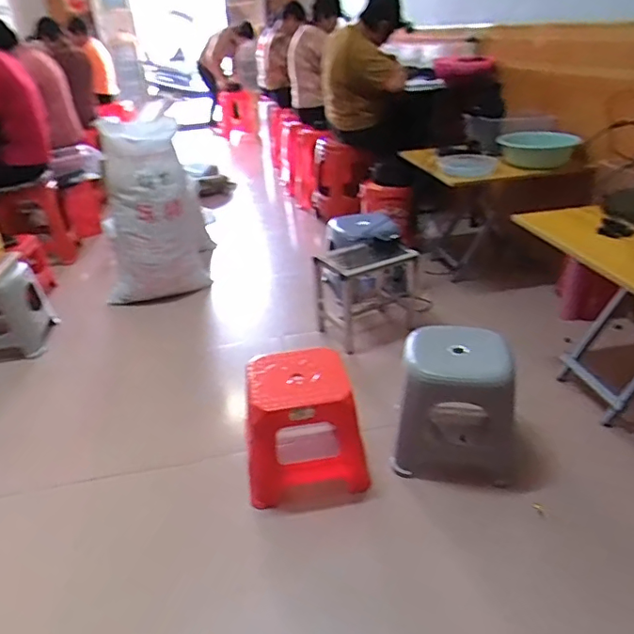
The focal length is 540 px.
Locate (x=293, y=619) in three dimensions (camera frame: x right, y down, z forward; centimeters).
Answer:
(-4.5, 56.9, 101.3)

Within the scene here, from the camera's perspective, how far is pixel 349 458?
4.081 ft

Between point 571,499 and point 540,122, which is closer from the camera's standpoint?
point 571,499

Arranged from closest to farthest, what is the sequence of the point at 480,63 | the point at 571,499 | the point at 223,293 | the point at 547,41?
the point at 571,499 → the point at 547,41 → the point at 480,63 → the point at 223,293

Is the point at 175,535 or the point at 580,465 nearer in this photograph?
the point at 175,535

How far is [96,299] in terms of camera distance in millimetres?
2496

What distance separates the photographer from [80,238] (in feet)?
8.19

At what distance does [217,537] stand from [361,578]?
0.30 metres

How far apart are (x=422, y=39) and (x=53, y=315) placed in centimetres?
184.1

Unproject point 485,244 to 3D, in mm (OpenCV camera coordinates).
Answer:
(616, -266, 1962)

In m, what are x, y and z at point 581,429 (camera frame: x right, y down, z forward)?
(0.665, 0.282, 1.351)

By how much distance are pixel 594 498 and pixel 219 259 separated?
1820 millimetres

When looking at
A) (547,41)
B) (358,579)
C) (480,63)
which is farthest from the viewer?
(480,63)

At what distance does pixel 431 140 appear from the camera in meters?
2.23

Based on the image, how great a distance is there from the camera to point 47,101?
2.43 metres

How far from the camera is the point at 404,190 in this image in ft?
7.12

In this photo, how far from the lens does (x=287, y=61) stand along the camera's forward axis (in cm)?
267.1

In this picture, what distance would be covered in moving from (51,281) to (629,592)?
7.239 feet

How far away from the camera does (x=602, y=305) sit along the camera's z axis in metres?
1.76

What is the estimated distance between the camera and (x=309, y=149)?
2.49 metres

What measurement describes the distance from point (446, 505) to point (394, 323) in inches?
32.88

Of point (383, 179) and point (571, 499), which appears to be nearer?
point (571, 499)

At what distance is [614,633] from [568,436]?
50.0 centimetres
